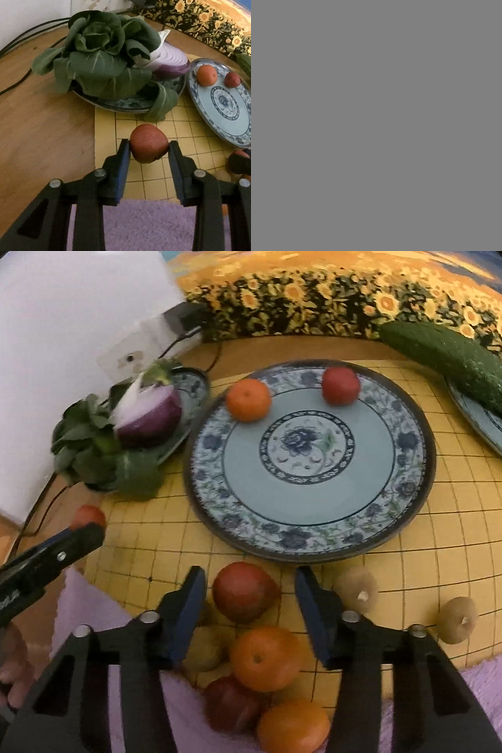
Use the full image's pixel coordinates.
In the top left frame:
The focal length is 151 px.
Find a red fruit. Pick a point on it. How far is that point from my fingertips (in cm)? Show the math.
Where the fingertips would meet: at (147, 144), depth ≈ 13.1 cm
Red fruit: at (149, 143), depth ≈ 10.7 cm
Ahead = object depth - fingertip depth = 10.7 - 13.1 = -2.4 cm
Right of the fingertips ≈ 0.2 cm
Down from the fingertips ≈ -0.7 cm
Total distance = √(ahead² + right² + down²) = √((-2.4)² + 0.2² + (-0.7)²) = 2.5 cm
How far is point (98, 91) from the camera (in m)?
0.117
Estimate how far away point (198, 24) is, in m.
0.314
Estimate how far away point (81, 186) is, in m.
0.064
